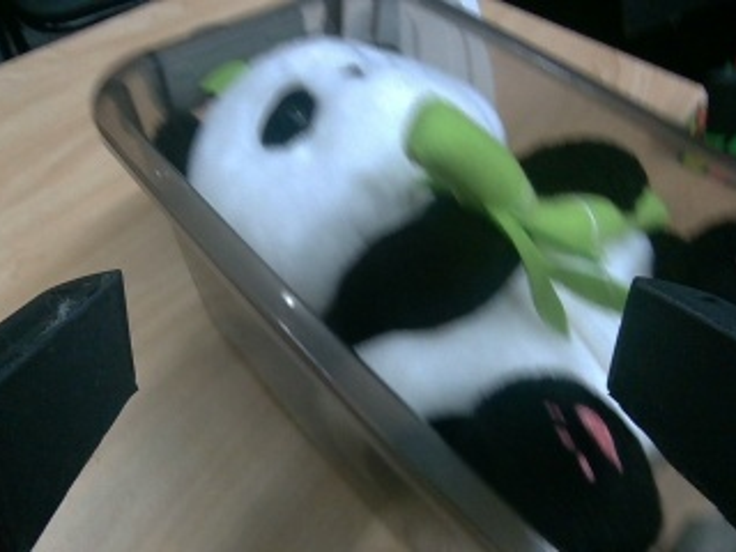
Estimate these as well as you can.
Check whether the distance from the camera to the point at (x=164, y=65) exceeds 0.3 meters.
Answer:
no
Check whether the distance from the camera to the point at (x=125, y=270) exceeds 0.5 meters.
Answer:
no
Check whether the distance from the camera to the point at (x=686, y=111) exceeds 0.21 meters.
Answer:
yes
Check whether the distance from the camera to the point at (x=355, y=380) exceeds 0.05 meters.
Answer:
yes
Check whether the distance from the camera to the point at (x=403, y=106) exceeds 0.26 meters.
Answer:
no
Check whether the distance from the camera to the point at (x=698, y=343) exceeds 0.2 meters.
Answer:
no
